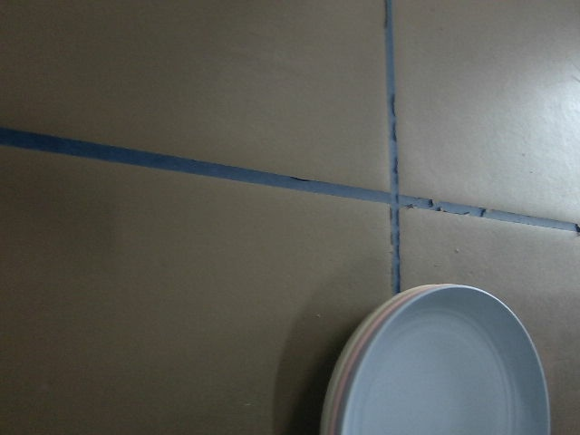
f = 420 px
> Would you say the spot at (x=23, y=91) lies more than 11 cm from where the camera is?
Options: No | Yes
Yes
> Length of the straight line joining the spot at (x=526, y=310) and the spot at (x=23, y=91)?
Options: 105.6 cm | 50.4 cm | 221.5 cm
50.4 cm
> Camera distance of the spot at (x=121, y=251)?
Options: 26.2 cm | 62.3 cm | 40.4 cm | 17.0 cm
26.2 cm
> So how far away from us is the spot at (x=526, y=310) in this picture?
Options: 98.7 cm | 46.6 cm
46.6 cm
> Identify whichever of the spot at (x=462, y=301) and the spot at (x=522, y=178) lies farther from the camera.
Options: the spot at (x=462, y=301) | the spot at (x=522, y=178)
the spot at (x=522, y=178)
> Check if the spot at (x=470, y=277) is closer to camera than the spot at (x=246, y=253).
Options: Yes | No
No
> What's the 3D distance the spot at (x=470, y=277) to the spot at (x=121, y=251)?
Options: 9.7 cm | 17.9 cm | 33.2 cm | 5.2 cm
33.2 cm
